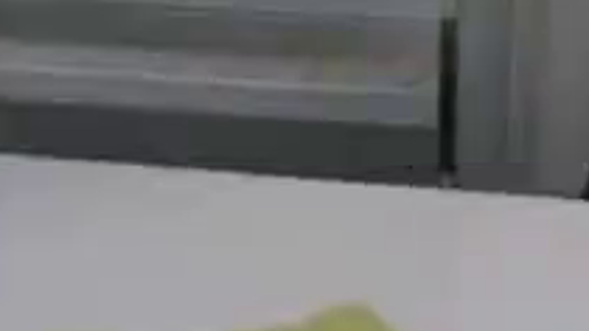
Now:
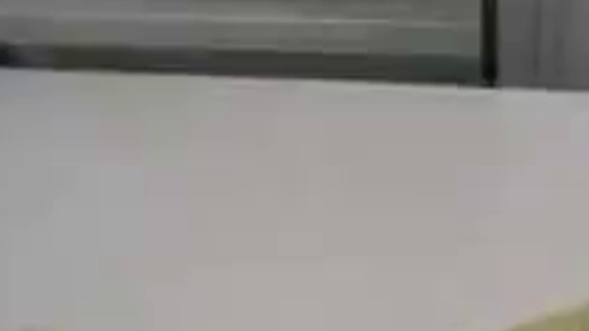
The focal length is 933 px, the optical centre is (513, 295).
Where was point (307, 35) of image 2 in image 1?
[253, 96]
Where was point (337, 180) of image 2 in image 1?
[227, 316]
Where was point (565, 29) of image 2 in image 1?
[537, 90]
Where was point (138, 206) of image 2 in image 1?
out of view
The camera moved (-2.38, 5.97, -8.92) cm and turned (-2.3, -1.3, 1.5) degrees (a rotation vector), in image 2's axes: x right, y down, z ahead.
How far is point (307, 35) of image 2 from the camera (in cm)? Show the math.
Match in image 1: (253, 96)
Lens distortion: small
With the camera's turn undone = (253, 96) rotated by (2.3, 1.3, -1.5) degrees = (268, 64)
Shift in x = 268 - 307 = -39 px
Pixels from centre = 268 - 513 = -245 px
Depth = (focal length * move right - pixels from centre * move ahead) / shift = (933 * (-2.38) - (-245) * (-8.92)) / (-39) = (-2220.54 - 2185.4) / (-39) = -4405.94 / (-39) = 113.0 cm
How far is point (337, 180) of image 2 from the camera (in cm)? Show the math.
Match in image 1: (227, 316)
Lens distortion: small
With the camera's turn undone = (227, 316) rotated by (2.3, 1.3, -1.5) degrees = (250, 286)
Shift in y = 286 - 180 = 106 px
Pixels from centre = 286 - 295 = -9 px
Depth = (focal length * move down - pixels from centre * move ahead) / shift = (933 * 5.97 - (-9) * (-8.92)) / 106 = (5570.01 - 80.28) / 106 = 5489.73 / 106 = 51.8 cm
